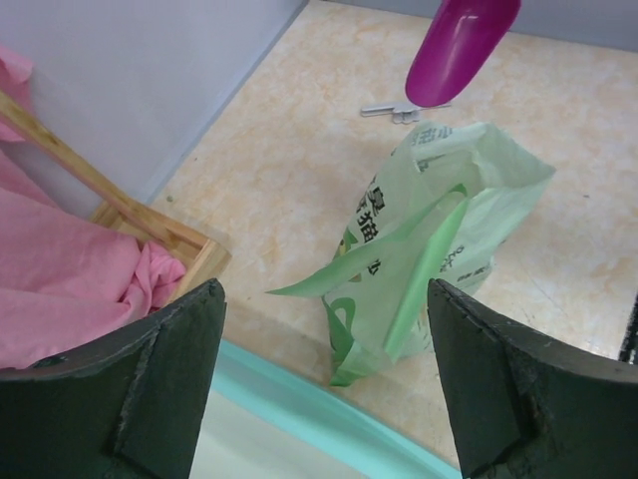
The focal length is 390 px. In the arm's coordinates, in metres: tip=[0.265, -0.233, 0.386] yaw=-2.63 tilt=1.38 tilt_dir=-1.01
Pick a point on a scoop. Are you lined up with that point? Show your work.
Scoop: pixel (466, 30)
Where the gripper would land if lowered straight down: (406, 400)
Offset right in the picture ≈ 0.095 m
Offset up in the picture ≈ 0.249 m
Picture right, in the arm's axes = (cos(yaw), sin(yaw)) = (cos(-2.63), sin(-2.63)) = (-0.872, -0.490)
Picture up, in the arm's axes = (-sin(yaw), cos(yaw)) = (0.490, -0.872)
Move = offset right · picture right + offset up · picture up = 0.095 · (-0.872, -0.490) + 0.249 · (0.490, -0.872) = (0.039, -0.264) m
Goal = tip + move = (0.265, -0.233) + (0.039, -0.264) = (0.304, -0.497) m
Length of the move = √(0.039² + (-0.264)²) = 0.267 m
Lined up (within 0.02 m)? 0.267 ≥ 0.02, so no
